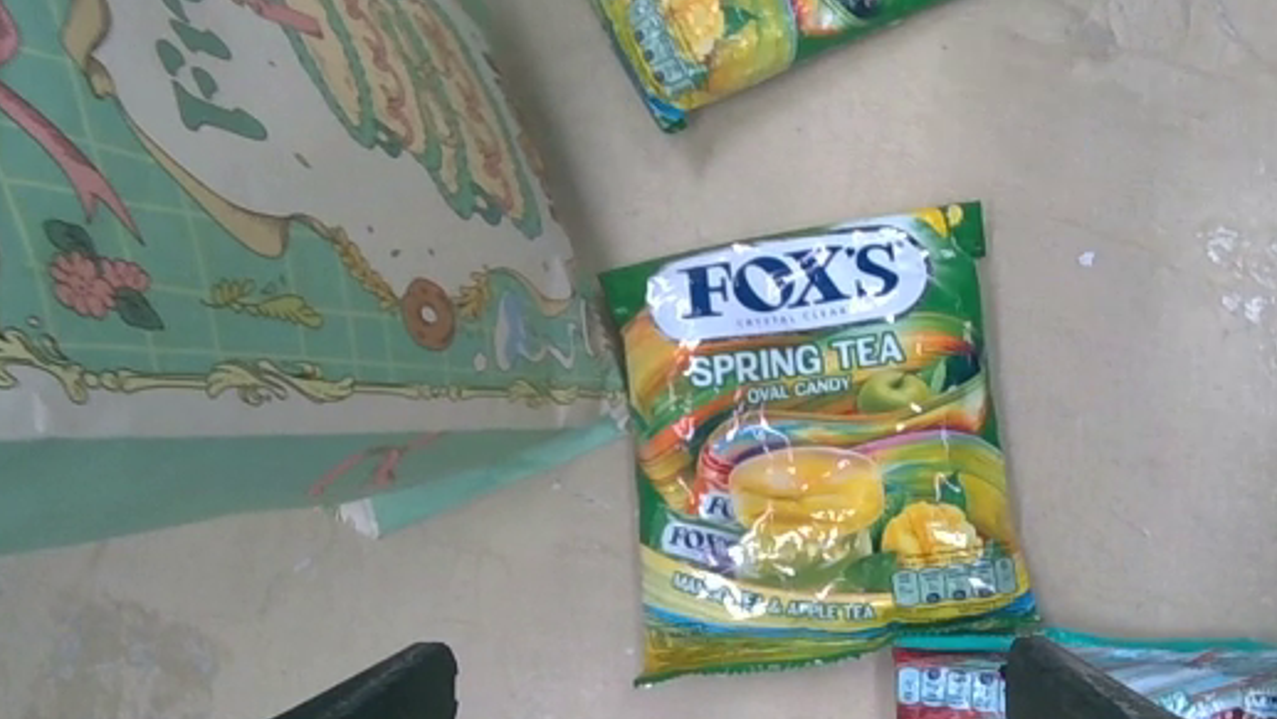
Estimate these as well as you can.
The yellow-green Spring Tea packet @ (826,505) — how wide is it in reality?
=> ~122 millimetres
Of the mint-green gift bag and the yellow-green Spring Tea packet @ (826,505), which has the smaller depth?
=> the mint-green gift bag
